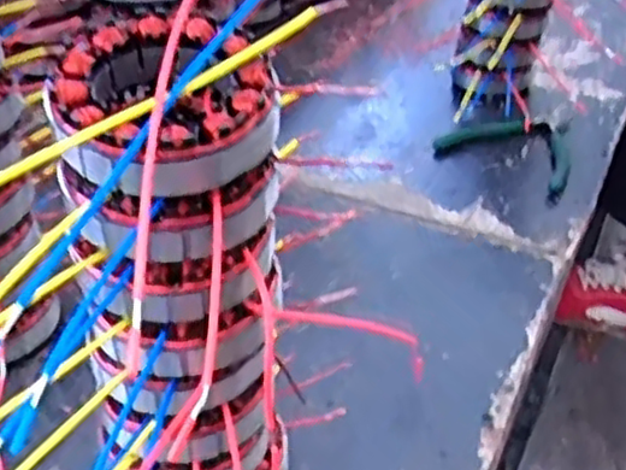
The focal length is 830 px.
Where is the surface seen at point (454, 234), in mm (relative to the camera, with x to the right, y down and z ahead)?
(114, 0, 668)

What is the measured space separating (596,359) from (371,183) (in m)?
0.78

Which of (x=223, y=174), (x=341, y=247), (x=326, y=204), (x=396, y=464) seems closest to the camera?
(x=223, y=174)

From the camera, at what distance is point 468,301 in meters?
0.60

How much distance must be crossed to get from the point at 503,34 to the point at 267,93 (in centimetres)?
53.0

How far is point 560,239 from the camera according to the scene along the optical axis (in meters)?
0.65

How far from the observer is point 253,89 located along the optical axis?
332mm

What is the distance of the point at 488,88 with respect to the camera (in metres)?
0.85

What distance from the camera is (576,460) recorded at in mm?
1119

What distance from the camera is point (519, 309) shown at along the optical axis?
595 millimetres

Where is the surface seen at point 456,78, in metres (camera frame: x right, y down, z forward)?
(0.153, -0.166, 0.879)

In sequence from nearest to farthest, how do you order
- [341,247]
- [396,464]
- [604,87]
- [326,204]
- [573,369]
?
1. [396,464]
2. [341,247]
3. [326,204]
4. [604,87]
5. [573,369]

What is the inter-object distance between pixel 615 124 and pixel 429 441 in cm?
44.7

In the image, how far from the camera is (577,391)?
1231 millimetres

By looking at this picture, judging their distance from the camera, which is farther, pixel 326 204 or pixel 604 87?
pixel 604 87

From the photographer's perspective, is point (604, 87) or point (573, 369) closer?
point (604, 87)

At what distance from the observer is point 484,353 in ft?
1.86

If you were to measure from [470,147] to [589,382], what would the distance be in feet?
2.08

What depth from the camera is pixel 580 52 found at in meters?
0.94

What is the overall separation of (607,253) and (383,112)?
0.48 metres

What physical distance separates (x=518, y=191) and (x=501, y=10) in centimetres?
20.4

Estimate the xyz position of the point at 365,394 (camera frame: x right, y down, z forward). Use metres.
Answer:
(0.033, 0.101, 0.531)

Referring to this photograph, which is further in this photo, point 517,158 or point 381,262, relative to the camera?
point 517,158
